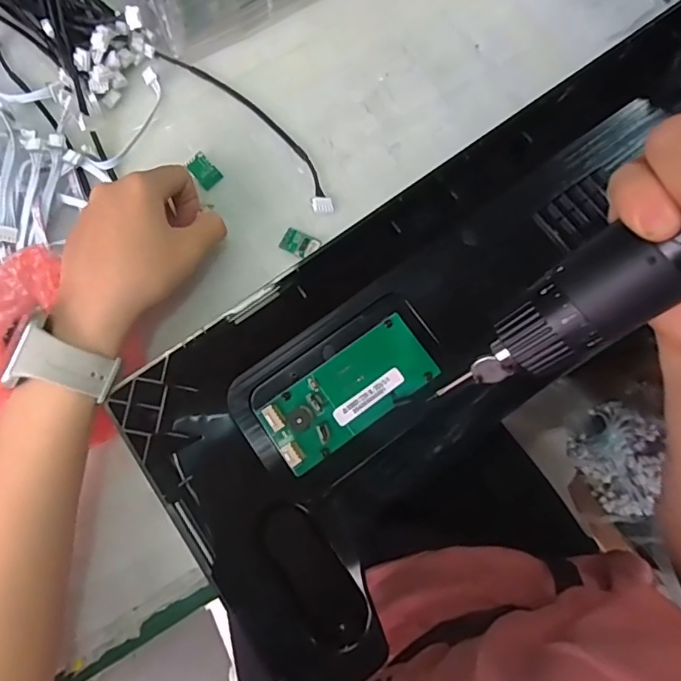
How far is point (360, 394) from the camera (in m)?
0.33
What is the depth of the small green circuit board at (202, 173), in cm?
38.5
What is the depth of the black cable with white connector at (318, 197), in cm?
39.5
